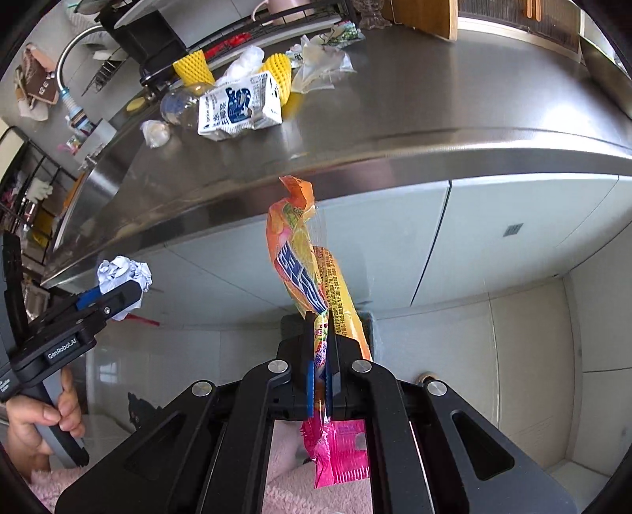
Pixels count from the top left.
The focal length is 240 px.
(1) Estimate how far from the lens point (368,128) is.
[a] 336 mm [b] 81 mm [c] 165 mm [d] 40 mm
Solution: c
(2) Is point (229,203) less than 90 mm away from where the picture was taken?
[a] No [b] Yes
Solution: a
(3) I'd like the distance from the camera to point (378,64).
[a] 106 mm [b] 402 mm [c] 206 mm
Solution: c
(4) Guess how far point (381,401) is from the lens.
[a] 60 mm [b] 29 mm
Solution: a
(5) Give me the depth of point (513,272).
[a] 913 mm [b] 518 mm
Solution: b
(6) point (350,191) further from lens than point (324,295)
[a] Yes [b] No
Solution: a
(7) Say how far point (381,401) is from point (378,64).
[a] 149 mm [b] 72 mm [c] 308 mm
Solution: c
